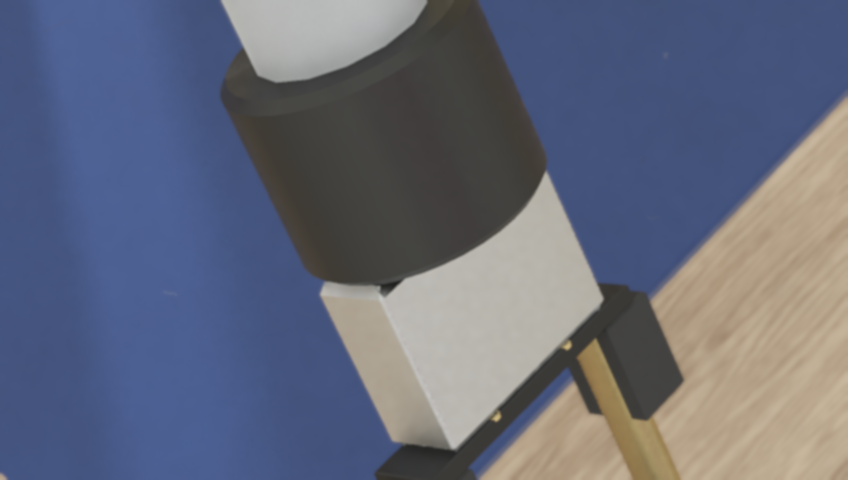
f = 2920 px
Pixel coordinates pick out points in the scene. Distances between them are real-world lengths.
Length of the straight line joining the spot at pixel [761, 355] and the spot at pixel [591, 261]? No need to be exact. It comes to 28 in.
Estimate depth: the spot at pixel [665, 471]. No need to be exact. 35 in.
Tell me the distance from the camera to the spot at pixel [357, 161]. No need to be exact. It's 30 in away.
